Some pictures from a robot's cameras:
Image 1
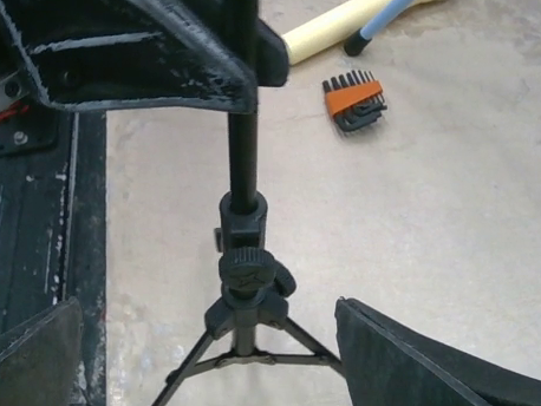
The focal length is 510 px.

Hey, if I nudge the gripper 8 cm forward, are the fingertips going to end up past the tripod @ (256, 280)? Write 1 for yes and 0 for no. 1
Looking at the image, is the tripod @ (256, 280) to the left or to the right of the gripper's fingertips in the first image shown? right
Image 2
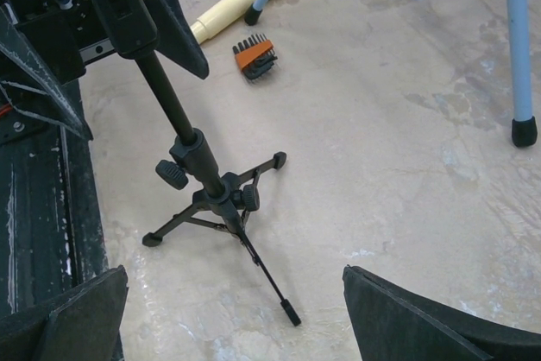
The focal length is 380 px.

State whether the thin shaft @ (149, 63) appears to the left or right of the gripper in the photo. left
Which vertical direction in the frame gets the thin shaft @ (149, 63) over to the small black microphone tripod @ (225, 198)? down
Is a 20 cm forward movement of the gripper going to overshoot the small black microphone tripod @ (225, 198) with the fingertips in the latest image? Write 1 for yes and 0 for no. 1
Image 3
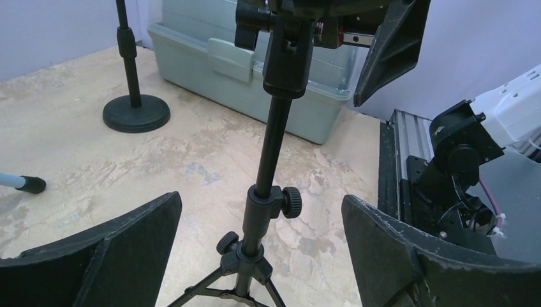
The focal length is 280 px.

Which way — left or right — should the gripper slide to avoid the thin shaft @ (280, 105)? left
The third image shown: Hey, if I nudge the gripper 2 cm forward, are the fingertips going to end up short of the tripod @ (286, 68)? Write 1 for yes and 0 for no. 1
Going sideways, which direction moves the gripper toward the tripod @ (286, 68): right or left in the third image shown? right
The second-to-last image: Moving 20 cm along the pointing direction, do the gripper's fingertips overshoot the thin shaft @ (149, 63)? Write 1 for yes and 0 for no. 1
